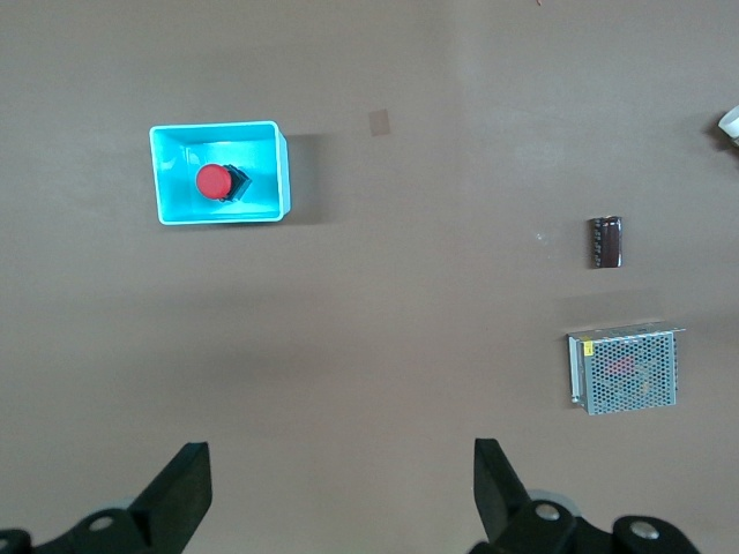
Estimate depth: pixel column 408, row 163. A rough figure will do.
0.56 metres
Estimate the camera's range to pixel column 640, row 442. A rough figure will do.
0.61 metres
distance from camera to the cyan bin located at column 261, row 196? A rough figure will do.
0.57 metres
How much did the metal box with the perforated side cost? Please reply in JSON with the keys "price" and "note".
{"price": null, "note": "The photo can't show what it cost."}
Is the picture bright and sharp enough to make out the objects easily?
Yes, the scene is evenly lit with soft shadows, and the objects look reasonably sharp.
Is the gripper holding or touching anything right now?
No, its black fingers are apart and not holding or touching any object.
